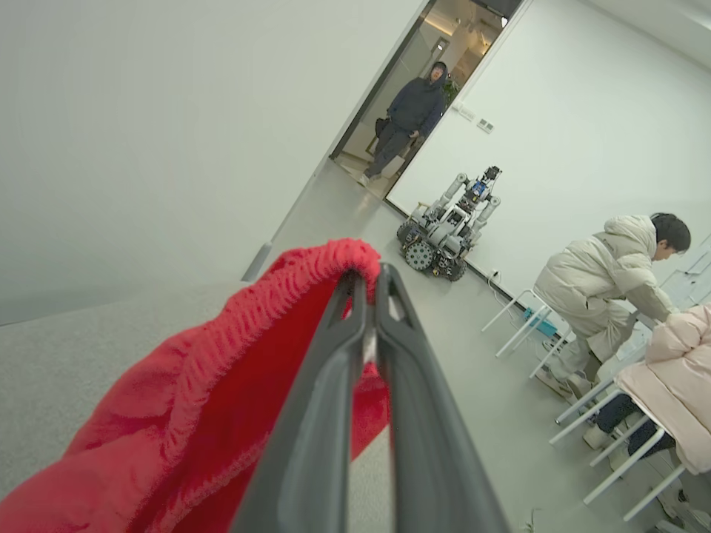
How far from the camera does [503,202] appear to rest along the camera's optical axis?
3322mm

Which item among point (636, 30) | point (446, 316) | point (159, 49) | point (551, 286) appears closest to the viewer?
point (159, 49)

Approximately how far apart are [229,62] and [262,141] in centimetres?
20.7

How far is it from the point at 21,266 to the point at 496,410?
6.323 feet

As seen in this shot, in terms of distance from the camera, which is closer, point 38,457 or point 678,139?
point 38,457

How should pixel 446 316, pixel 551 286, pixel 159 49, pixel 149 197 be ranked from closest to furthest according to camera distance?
pixel 159 49 → pixel 149 197 → pixel 551 286 → pixel 446 316

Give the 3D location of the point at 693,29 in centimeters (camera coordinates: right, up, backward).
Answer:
(242.7, 169.9, -235.4)

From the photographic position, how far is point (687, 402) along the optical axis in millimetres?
1286

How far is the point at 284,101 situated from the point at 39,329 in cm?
63.1

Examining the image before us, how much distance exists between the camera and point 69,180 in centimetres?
55.5

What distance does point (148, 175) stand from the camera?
65.8 centimetres

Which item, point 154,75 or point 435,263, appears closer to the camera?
point 154,75

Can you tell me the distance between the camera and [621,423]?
1.840 metres

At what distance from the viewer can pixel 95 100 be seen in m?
0.506

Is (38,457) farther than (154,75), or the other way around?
(154,75)

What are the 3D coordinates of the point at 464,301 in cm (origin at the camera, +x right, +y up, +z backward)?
(88.7, -27.7, -290.3)

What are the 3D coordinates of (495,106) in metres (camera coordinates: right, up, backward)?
(1.293, 1.477, -3.215)

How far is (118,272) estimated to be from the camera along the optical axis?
759 mm

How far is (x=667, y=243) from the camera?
207.6cm

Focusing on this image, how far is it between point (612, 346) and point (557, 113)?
2.055m

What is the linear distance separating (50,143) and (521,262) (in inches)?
135.07

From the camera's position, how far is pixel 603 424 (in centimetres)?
183.7

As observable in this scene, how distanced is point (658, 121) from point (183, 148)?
360.8 centimetres
